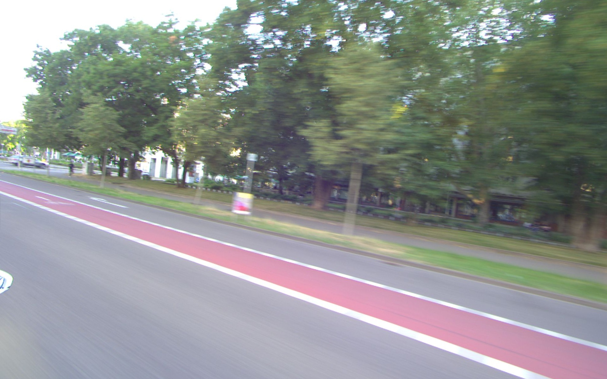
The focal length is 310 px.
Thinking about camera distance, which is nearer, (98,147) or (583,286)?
(583,286)

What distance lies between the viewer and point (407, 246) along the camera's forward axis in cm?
1167

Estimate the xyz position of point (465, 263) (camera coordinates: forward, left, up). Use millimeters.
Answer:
(9325, -4790, -1889)

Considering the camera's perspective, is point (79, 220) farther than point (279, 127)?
No

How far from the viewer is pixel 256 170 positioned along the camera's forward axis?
23.9 meters

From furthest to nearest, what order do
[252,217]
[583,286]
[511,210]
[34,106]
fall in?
[511,210] > [34,106] > [252,217] > [583,286]

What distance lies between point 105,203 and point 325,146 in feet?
36.0

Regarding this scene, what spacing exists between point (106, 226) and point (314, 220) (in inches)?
415

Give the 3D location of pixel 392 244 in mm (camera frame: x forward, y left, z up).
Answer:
(11804, -3330, -1712)

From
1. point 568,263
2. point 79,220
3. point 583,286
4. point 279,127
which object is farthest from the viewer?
point 279,127

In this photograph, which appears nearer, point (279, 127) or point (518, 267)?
point (518, 267)

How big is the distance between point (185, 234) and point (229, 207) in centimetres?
1043

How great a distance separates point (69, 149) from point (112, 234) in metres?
33.4

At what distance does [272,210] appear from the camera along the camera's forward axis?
19.4 meters

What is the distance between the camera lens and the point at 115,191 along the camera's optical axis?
72.1ft

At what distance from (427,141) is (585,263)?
719cm

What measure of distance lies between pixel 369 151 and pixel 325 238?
12.2 feet

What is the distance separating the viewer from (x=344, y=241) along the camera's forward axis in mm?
11084

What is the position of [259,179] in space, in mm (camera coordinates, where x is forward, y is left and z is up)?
(22846, 3332, 1289)

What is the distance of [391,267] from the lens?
8.29 metres

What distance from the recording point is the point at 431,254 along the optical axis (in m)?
10.5

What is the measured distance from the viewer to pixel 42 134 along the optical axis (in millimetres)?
27198

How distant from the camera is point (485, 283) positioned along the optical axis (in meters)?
7.84
